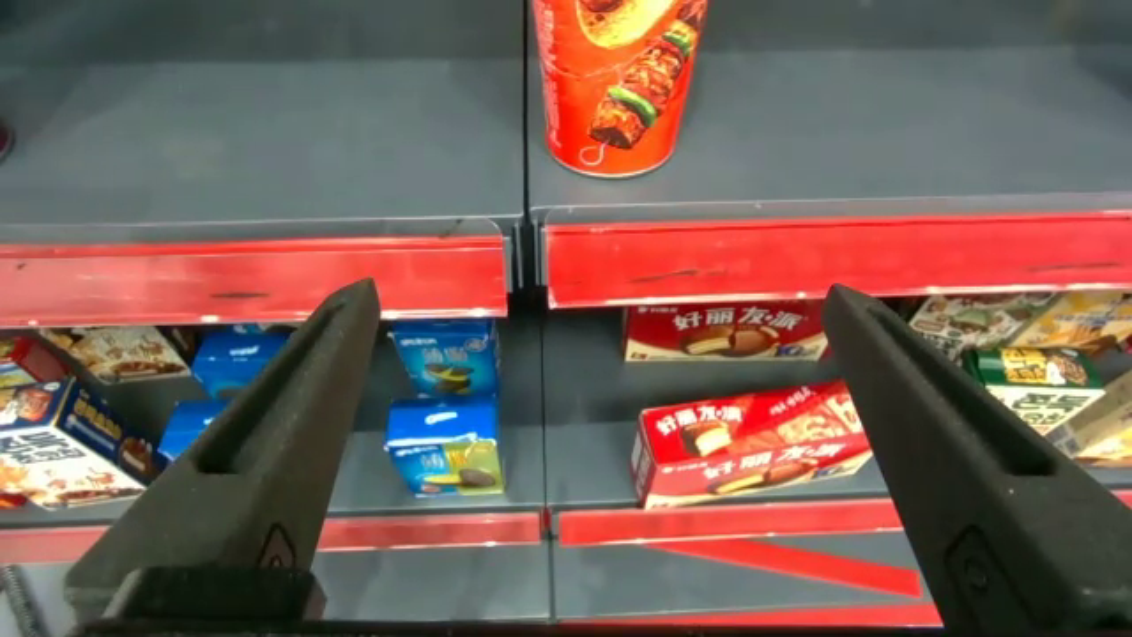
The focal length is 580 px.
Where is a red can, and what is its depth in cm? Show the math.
Pixel: (611, 78)
Edges: (543, 89), (687, 89)
Span in pixels = 687 - 543 = 144 px
Real span ≈ 6.7 cm
Distance from the camera = focal length × real span / span in pixels = 580 × 6.7 / 144 = 27.0 cm
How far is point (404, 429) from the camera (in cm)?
51.4
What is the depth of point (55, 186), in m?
0.29
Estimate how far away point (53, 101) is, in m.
0.33
